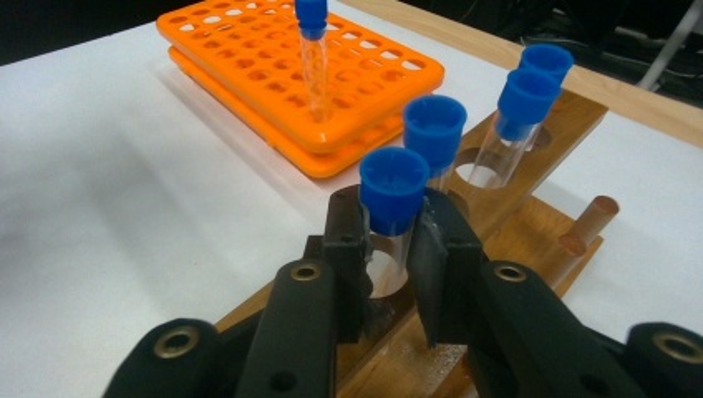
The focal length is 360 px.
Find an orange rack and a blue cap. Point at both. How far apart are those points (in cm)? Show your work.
Orange rack: at (232, 37), depth ≈ 30.5 cm
Blue cap: at (393, 169), depth ≈ 7.5 cm
Offset across the image ≈ 17.1 cm
Depth offset = 30.5 - 7.5 = 23.0 cm
Total distance = √(offset across the image² + depth offset²) = √(17.1² + 23.0²) = 28.7 cm
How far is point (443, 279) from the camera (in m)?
0.073
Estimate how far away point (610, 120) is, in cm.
29.4
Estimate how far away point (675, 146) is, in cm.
27.1
